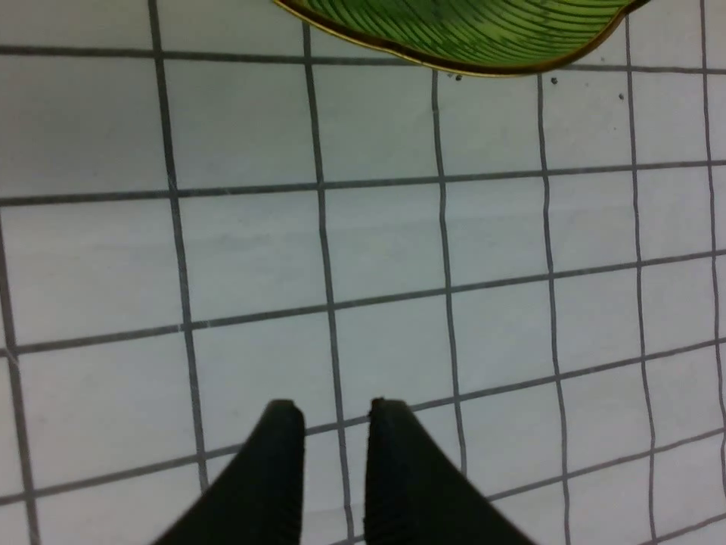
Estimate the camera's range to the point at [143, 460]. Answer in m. approximately 0.195 meters
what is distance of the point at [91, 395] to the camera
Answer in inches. approximately 7.4 inches
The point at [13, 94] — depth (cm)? approximately 17.8 centimeters
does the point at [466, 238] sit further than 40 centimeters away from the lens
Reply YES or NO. NO
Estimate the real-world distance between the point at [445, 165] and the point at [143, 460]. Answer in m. approximately 0.141 meters
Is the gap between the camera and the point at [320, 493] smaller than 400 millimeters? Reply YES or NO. YES
